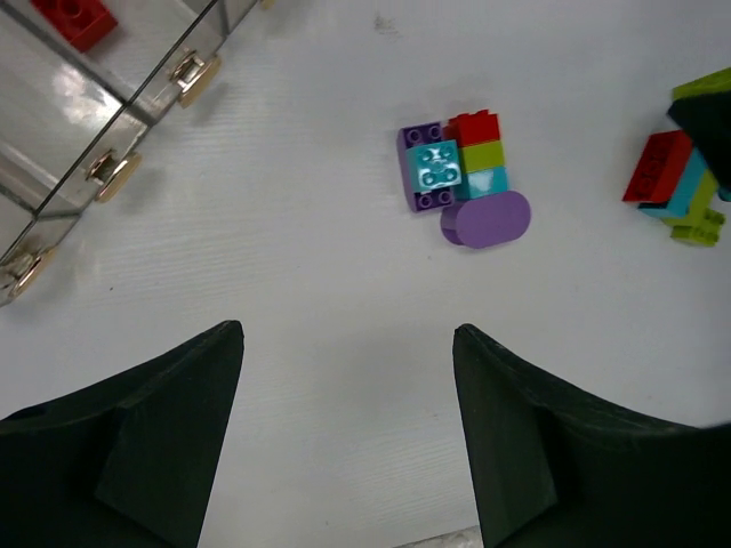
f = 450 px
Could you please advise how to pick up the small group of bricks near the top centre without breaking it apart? Please grip it gently by its opposite sides and lift it straight up, as the pieces may come apart if squeezed or twisted.
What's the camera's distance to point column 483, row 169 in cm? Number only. 32.8
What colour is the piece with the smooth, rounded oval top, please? The piece with the smooth, rounded oval top is purple.
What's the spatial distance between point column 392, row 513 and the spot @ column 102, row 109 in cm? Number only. 39.1
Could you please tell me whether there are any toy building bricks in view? Yes, there are toy building bricks in view.
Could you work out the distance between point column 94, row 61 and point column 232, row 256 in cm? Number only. 15.4
